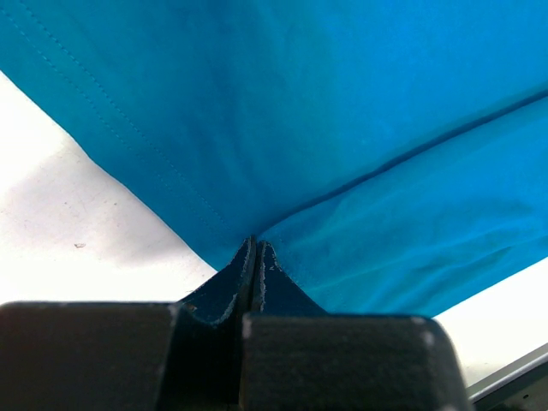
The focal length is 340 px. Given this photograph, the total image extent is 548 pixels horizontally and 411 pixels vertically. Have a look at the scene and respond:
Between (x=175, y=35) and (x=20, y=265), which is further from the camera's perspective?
(x=20, y=265)

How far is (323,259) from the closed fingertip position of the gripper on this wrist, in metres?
0.05

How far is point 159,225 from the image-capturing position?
151mm

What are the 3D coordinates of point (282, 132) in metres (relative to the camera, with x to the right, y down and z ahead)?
(0.004, -0.032, 0.144)

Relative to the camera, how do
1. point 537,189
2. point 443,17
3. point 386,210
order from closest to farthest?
1. point 443,17
2. point 386,210
3. point 537,189

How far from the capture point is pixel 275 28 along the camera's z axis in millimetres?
125

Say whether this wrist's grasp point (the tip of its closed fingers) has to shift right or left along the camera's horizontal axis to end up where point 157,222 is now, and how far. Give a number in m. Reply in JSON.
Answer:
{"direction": "left", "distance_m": 0.046}

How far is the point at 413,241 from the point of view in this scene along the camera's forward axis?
19.3cm

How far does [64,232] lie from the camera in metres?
0.14

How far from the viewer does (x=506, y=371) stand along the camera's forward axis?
0.993ft

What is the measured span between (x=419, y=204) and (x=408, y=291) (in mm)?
65

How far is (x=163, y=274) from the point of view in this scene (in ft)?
0.54

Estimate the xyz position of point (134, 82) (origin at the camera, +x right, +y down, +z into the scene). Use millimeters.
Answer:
(-51, -46, 122)

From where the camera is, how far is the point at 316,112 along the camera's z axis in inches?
5.67

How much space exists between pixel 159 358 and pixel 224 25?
0.392 feet

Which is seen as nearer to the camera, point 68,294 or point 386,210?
point 68,294

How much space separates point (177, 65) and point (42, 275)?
11.0 centimetres

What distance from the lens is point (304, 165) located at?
15.4 centimetres

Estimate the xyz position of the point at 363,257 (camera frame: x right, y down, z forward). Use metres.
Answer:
(0.051, 0.028, 0.190)

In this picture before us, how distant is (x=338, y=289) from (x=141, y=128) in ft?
0.47

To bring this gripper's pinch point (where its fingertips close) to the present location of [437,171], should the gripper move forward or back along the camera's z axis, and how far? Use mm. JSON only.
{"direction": "forward", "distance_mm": 23}

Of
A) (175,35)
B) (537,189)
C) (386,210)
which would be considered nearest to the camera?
(175,35)

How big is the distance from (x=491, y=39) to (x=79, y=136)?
0.587 feet

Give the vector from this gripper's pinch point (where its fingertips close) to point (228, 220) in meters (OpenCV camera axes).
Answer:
(-0.015, -0.012, 0.008)

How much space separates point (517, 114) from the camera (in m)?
0.17

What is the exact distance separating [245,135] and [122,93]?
4.9 centimetres

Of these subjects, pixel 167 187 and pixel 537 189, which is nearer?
pixel 167 187
